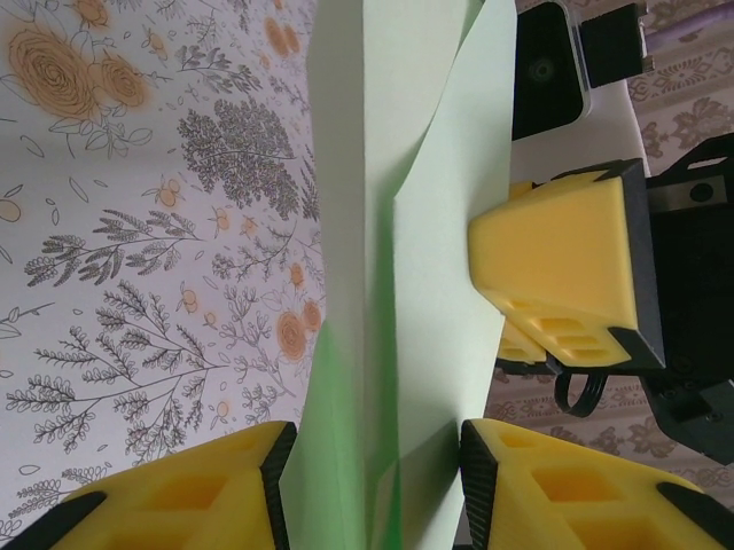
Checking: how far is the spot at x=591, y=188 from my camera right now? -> 3.8 in
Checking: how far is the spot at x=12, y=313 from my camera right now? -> 6.8 in
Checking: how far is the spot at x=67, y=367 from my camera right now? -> 7.4 in
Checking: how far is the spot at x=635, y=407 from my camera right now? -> 24.7 in
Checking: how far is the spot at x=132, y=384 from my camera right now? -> 8.4 in
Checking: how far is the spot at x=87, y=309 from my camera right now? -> 7.9 in
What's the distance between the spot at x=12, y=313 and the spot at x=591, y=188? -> 8.1 in
